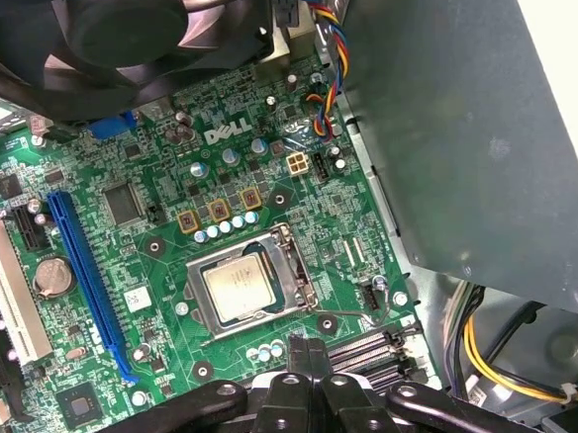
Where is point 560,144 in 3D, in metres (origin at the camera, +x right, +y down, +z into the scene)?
(0.058, -0.015, 0.084)

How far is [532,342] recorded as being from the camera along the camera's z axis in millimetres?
231

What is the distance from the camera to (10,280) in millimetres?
208

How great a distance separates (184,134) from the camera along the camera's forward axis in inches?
8.52

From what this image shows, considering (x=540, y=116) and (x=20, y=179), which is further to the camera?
(x=20, y=179)

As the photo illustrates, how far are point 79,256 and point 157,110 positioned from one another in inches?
3.51

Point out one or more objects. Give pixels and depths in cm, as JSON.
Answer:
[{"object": "cpu", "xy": [237, 287], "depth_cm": 21.4}, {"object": "green motherboard", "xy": [160, 182], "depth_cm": 22.1}]

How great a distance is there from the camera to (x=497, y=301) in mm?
231

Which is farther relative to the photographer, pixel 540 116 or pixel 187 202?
pixel 187 202

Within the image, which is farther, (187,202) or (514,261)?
(187,202)

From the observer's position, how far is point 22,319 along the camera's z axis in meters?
0.205

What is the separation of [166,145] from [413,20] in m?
0.146

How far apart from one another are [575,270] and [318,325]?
145 millimetres

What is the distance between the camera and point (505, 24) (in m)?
0.087

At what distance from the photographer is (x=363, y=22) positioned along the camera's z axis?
0.546ft

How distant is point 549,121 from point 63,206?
0.714 ft

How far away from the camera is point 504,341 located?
227 millimetres

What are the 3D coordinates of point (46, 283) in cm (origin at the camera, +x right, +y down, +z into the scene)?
(-13.4, 3.7, 21.2)
